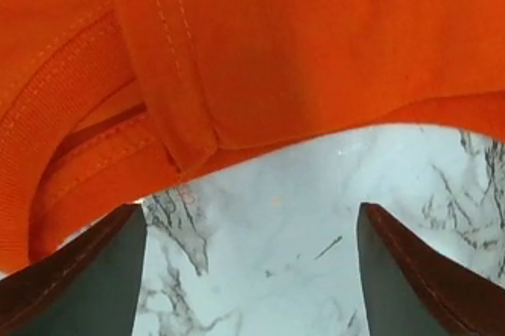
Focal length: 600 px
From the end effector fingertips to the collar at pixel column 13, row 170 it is 0.084 metres.
